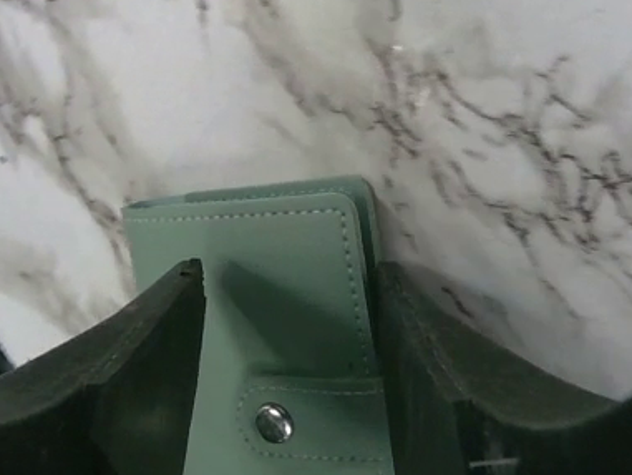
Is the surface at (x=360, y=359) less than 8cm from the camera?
no
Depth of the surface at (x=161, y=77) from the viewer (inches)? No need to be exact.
7
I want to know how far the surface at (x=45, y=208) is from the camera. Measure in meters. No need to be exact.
0.22
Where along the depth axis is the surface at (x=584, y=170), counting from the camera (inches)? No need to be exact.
5
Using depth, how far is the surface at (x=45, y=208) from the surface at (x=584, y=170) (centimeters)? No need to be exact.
18
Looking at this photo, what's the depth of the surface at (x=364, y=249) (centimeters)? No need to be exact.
15
